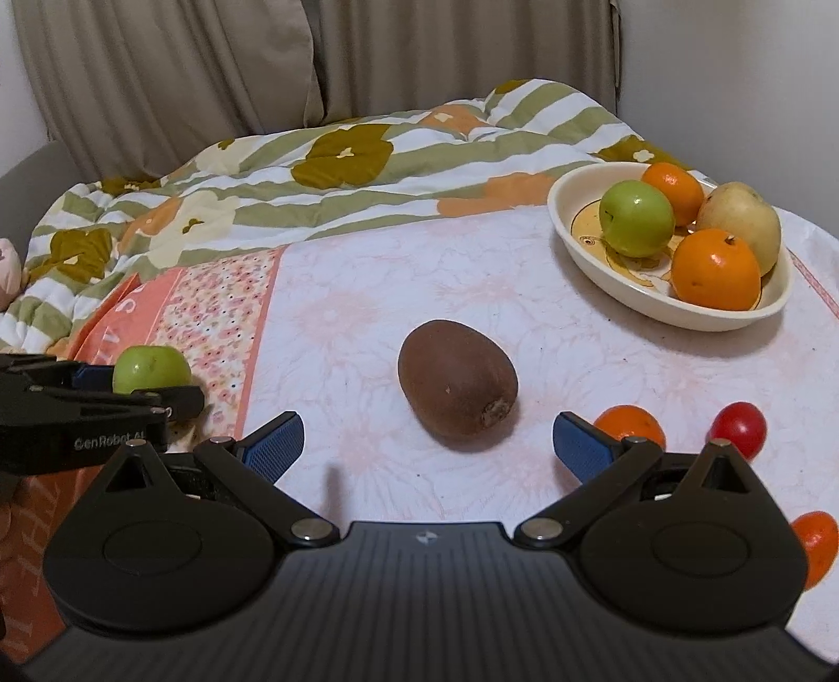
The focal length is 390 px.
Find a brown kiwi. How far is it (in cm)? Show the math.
Position in the image: (459, 382)
Endpoints: (410, 403), (501, 349)
Apparent size = √((501 − 410)² + (403 − 349)²) = 106 px
Physical size ≈ 4.8 cm
Depth = focal length × physical size ÷ apparent size = 390 × 4.8 ÷ 106 = 17.7 cm
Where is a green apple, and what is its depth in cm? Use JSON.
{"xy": [636, 214], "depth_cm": 21.9}
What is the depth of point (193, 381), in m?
0.222
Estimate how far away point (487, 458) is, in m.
0.171
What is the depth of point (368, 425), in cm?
19.1
